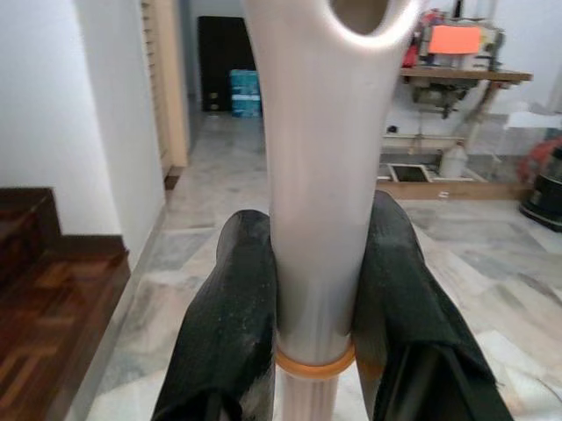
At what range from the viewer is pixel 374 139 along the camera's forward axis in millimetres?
62

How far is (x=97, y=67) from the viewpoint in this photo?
94.0 cm

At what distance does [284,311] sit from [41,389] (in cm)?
89.1

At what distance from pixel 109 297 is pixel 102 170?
1.157 feet

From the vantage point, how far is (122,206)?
3.623 ft

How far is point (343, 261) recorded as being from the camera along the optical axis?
71 millimetres

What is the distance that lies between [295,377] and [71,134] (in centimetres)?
104.8

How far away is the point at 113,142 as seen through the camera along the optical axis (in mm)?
1042

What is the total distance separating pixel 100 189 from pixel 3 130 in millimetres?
270

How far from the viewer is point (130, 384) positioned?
896 millimetres

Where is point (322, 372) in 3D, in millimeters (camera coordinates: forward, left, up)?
(92, -10, -42)

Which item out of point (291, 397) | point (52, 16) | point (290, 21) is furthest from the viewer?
point (52, 16)

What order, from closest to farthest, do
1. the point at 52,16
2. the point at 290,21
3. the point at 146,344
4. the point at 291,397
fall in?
the point at 290,21, the point at 291,397, the point at 52,16, the point at 146,344

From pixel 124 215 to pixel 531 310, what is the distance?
4.494ft

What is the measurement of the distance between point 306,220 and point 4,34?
1.10 metres

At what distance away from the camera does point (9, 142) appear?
93.6 centimetres

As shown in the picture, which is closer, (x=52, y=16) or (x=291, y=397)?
(x=291, y=397)

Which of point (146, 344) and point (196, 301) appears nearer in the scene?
point (196, 301)

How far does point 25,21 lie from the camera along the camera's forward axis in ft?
2.73

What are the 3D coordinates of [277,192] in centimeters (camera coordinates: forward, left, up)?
(6.7, 0.1, 0.3)

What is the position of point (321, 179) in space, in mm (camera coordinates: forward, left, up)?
(62, -6, 5)

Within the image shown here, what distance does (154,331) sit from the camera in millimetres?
1044

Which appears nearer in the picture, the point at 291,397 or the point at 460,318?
the point at 460,318
